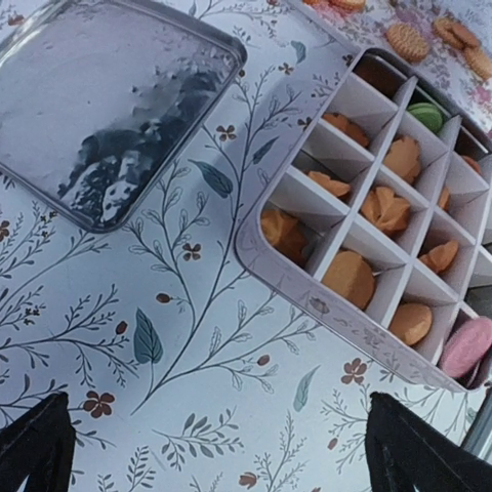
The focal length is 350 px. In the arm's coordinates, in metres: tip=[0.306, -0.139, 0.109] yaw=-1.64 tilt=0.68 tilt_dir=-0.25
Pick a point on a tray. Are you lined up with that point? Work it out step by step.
Tray: at (85, 103)
Going straight down, the gripper lands at: (194, 368)
Gap right in the picture ≈ -0.080 m
Gap up in the picture ≈ 0.176 m
Picture right, in the arm's axes = (cos(yaw), sin(yaw)) = (cos(-1.64), sin(-1.64)) = (-0.069, -0.998)
Picture up, in the arm's axes = (-sin(yaw), cos(yaw)) = (0.998, -0.069)
Move = gap right · picture right + gap up · picture up = -0.080 · (-0.069, -0.998) + 0.176 · (0.998, -0.069) = (0.181, 0.068) m
Goal = tip + move = (0.306, -0.139) + (0.181, 0.068) = (0.487, -0.071) m
Length of the move = √(0.181² + 0.068²) = 0.193 m
Lined up (within 0.02 m)? 0.193 ≥ 0.02, so no
